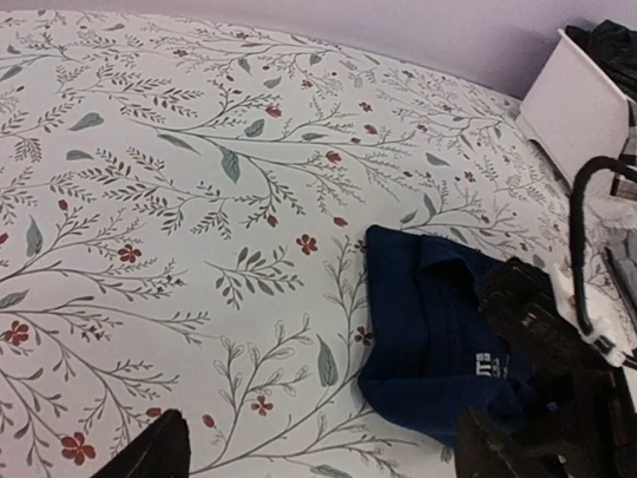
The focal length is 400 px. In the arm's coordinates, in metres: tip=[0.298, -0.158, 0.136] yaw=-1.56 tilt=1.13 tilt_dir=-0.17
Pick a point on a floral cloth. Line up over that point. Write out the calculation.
Floral cloth: pixel (168, 183)
Spot straight below the gripper: (234, 461)
Offset right in the picture ≈ -0.072 m
Offset up in the picture ≈ 0.184 m
Picture right, in the arm's axes = (cos(yaw), sin(yaw)) = (cos(-1.56), sin(-1.56)) = (0.011, -1.000)
Picture up, in the arm's axes = (-sin(yaw), cos(yaw)) = (1.000, 0.011)
Move = offset right × picture right + offset up × picture up = -0.072 × (0.011, -1.000) + 0.184 × (1.000, 0.011) = (0.183, 0.074) m
Goal = tip + move = (0.298, -0.158) + (0.183, 0.074) = (0.481, -0.084) m
Length of the move = √(0.183² + 0.074²) = 0.197 m
Lined up before the move (within 0.02 m)? 0.197 ≥ 0.02, so no
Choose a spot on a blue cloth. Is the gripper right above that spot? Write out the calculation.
Blue cloth: pixel (438, 362)
Spot straight below the gripper: (234, 461)
Offset right in the picture ≈ 0.128 m
Offset up in the picture ≈ 0.068 m
Picture right, in the arm's axes = (cos(yaw), sin(yaw)) = (cos(-1.56), sin(-1.56)) = (0.011, -1.000)
Picture up, in the arm's axes = (-sin(yaw), cos(yaw)) = (1.000, 0.011)
Move = offset right × picture right + offset up × picture up = 0.128 × (0.011, -1.000) + 0.068 × (1.000, 0.011) = (0.069, -0.127) m
Goal = tip + move = (0.298, -0.158) + (0.069, -0.127) = (0.367, -0.285) m
Length of the move = √(0.069² + (-0.127)²) = 0.145 m
Lined up (within 0.02 m)? 0.145 ≥ 0.02, so no
